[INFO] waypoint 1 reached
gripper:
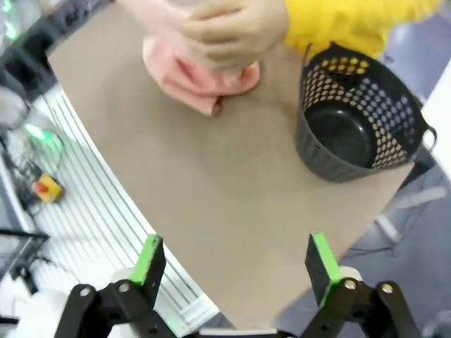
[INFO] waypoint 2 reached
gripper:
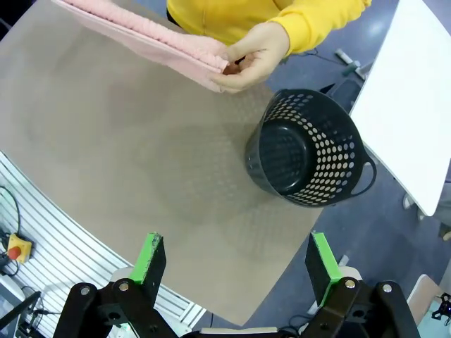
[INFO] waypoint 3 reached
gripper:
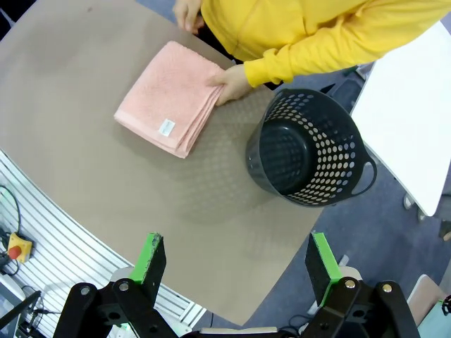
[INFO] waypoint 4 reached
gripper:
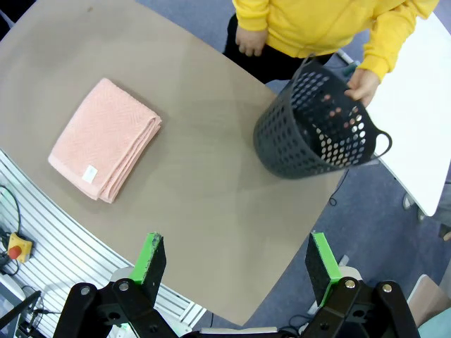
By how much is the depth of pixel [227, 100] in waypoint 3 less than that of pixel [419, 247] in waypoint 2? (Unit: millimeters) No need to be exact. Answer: 1225
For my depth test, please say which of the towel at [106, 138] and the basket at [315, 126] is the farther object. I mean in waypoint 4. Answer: basket
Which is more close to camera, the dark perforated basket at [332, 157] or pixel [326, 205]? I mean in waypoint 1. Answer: dark perforated basket at [332, 157]
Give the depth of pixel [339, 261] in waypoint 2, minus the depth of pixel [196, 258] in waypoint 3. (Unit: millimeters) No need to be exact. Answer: 1051
